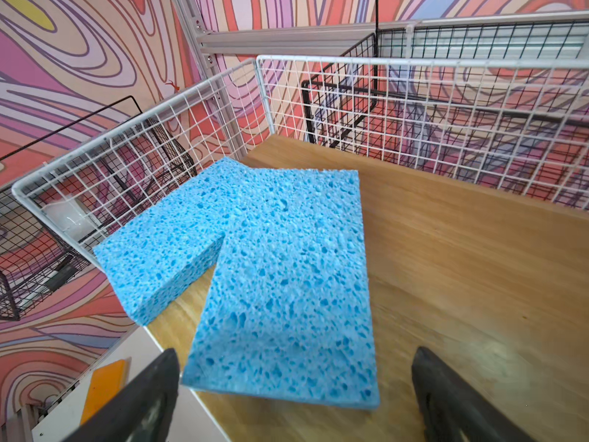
Input: Can you tell me which is farther away, the spot at x=351, y=174 or the spot at x=439, y=48?
Output: The spot at x=439, y=48.
Input: Estimate the camera's range to the spot at x=340, y=412.
Output: 98 mm.
Input: What's the camera's distance to the spot at x=529, y=234?
Output: 136 mm.
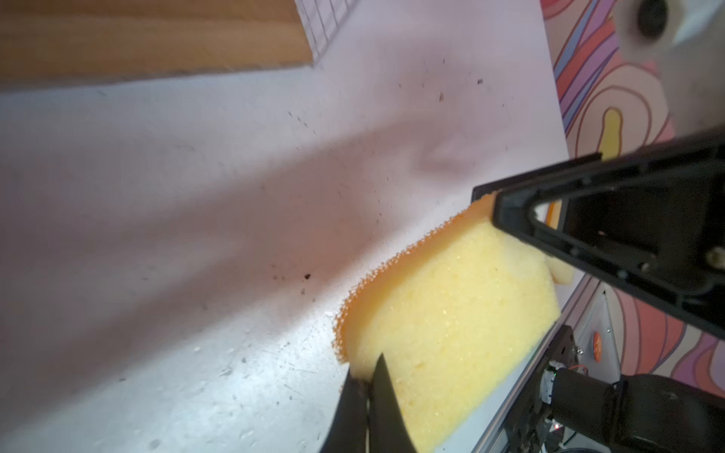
Input: Can you tell me which is farther away, the spot at x=280, y=429 or the spot at x=491, y=368?
Output: The spot at x=280, y=429.
Input: Estimate the camera's range to the spot at x=131, y=279.
Output: 119 mm.
Input: What's the camera's distance to the spot at x=196, y=382?
Output: 131 mm.
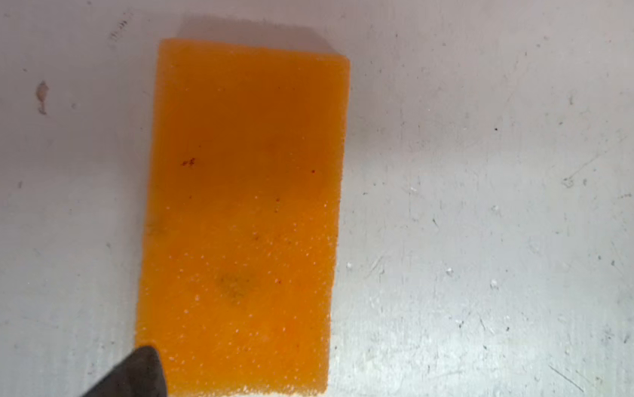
Input: Estimate the camera's range to the spot at x=542, y=26.
Output: 212 mm.
Input: What's the camera's distance to the spot at x=419, y=28?
Output: 209 mm.
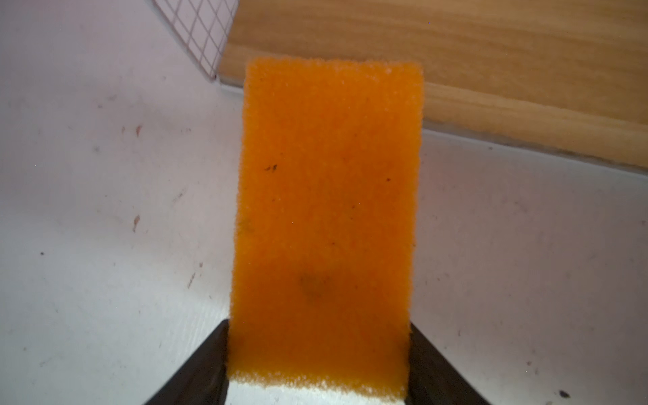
Input: Estimate the camera's range to the spot at x=153, y=315.
Output: 150 mm.
Input: What's the camera's distance to the spot at x=399, y=127?
Output: 83 mm.
